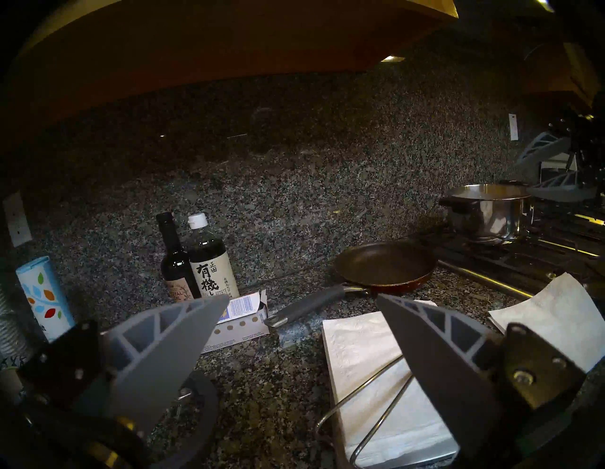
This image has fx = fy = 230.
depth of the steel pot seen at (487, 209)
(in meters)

0.433 meters.

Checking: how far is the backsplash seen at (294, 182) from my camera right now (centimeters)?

52.7 centimeters.

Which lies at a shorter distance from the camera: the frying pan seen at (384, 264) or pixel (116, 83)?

Pixel (116, 83).

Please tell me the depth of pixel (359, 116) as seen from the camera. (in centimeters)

54.6 centimeters.

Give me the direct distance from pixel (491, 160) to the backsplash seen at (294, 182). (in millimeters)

784 millimeters.

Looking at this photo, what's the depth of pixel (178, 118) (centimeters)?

41.7 centimeters.

